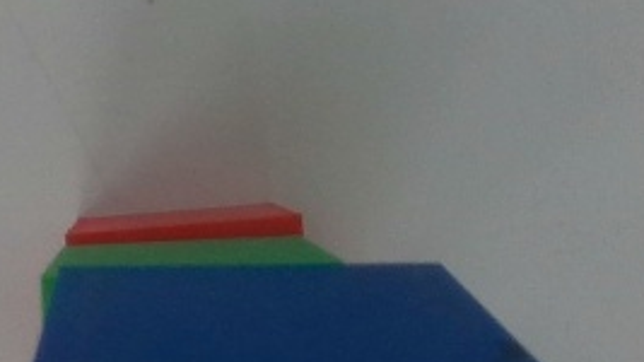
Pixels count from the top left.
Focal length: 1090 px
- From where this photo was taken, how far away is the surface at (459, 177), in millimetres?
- Roughly 283 mm from the viewpoint.
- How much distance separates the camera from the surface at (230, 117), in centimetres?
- It's roughly 27.6 cm from the lens.
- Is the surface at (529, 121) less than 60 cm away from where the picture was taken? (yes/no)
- yes
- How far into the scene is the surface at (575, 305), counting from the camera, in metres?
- Close to 0.288 m.
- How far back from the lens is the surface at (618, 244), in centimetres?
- 28.9 cm from the camera.
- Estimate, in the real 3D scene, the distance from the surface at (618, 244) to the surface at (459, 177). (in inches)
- Best guess: 1.8 in.
